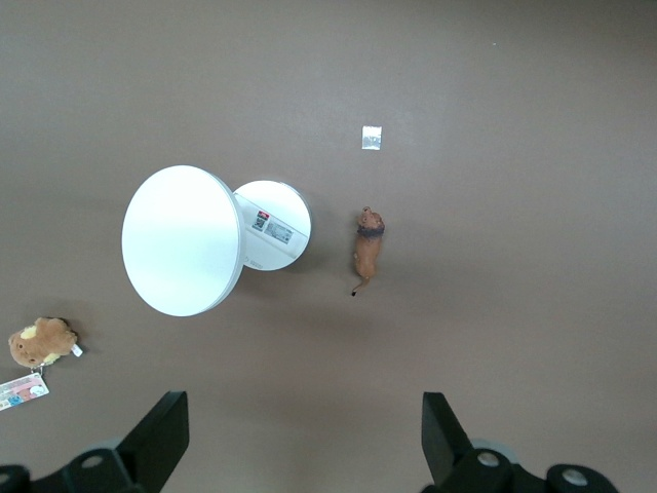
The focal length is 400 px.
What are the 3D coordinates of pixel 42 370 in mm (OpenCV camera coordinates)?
(-430, 177, 587)

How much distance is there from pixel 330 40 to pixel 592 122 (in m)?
0.358

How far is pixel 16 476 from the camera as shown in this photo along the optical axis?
0.098 metres

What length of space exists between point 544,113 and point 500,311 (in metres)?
0.272

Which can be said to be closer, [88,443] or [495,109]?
[495,109]

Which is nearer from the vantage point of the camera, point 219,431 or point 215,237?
point 215,237

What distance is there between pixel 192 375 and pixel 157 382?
0.055m

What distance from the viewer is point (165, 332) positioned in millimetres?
574

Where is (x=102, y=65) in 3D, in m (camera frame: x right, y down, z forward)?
(-0.297, -0.240, 0.510)

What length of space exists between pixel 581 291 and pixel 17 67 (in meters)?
0.815

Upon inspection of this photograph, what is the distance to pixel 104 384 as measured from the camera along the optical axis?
1.936ft

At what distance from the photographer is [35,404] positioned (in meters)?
0.597

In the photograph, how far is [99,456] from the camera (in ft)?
0.350

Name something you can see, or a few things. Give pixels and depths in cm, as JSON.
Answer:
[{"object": "fuzzy brown plush", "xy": [41, 342], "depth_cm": 54.0}]

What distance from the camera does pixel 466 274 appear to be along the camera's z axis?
1.817ft

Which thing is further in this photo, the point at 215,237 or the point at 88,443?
the point at 88,443

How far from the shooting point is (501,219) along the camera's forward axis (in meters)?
0.540

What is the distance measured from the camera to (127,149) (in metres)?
0.528
